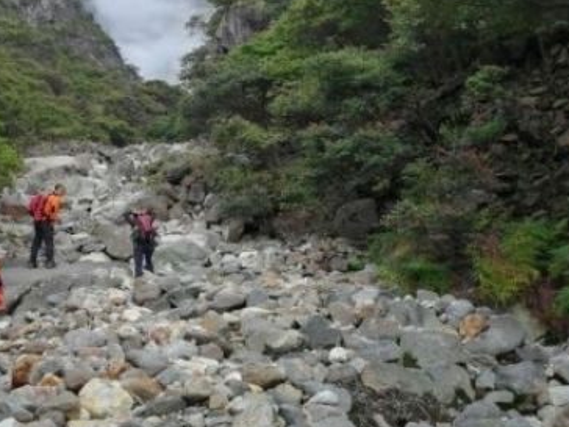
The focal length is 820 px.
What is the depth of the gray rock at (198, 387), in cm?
771.9
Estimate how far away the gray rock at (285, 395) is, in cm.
787.1
